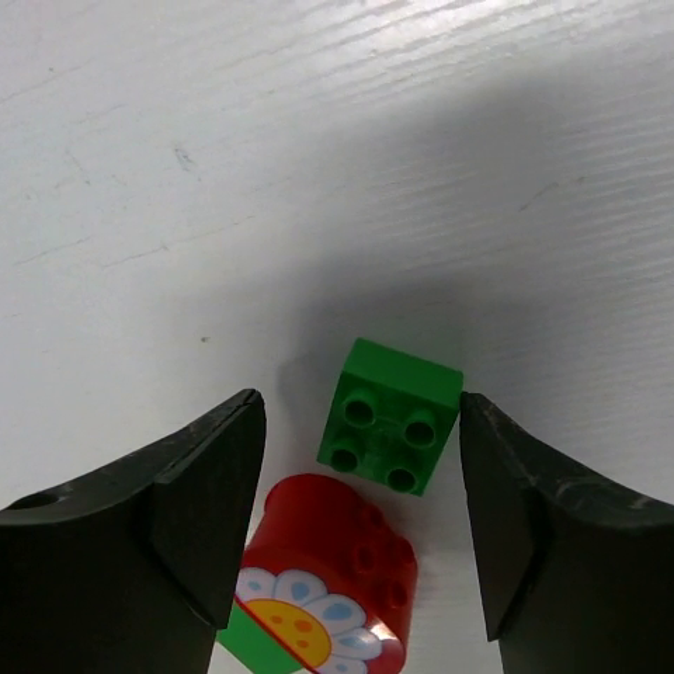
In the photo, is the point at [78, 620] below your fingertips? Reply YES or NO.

YES

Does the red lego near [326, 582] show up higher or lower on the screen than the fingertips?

lower

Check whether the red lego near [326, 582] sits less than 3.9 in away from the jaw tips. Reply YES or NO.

YES

